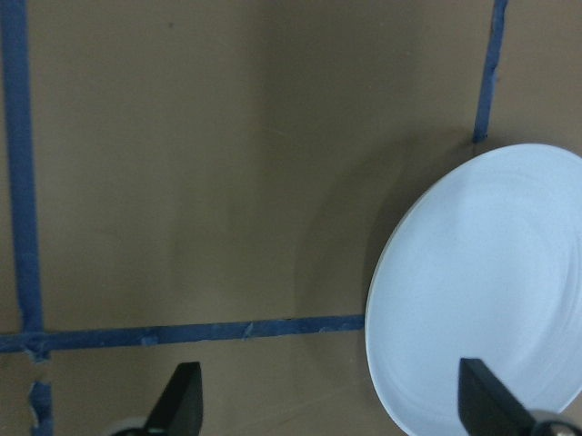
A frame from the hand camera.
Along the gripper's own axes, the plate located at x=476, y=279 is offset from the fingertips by 0.105 meters to the right, 0.006 meters up and 0.117 meters forward.
